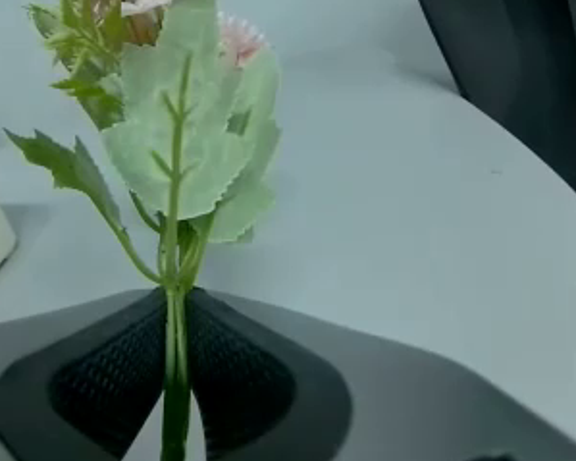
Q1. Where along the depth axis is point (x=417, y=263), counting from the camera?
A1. 24.3 centimetres.

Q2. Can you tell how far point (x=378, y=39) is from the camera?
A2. 82.4 centimetres.

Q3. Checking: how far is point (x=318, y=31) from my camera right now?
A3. 78.7 centimetres.

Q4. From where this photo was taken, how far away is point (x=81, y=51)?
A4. 7.6 centimetres.

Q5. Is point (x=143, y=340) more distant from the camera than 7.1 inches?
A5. Nope.

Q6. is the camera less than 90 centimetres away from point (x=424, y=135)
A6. Yep.

